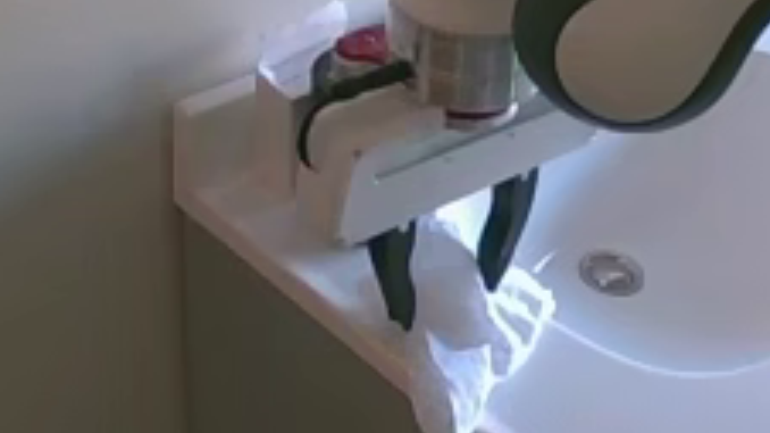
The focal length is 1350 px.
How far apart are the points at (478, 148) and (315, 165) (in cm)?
9.9
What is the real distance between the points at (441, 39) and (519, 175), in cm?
14.7
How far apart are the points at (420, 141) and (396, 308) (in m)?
0.13
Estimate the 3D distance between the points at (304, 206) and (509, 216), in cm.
14.7
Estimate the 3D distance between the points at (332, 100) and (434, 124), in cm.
6.3
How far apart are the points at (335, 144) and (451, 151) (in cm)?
7.7
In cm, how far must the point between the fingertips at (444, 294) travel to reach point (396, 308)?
4.9
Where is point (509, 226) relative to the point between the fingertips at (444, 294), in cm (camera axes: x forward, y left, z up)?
-2.0, -4.1, 4.2
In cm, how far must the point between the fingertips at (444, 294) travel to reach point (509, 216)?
6.9
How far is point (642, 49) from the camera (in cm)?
56.9
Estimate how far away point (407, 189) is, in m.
0.74
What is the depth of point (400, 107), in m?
0.71
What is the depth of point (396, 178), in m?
0.73
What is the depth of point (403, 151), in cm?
72.6
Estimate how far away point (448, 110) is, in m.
0.73
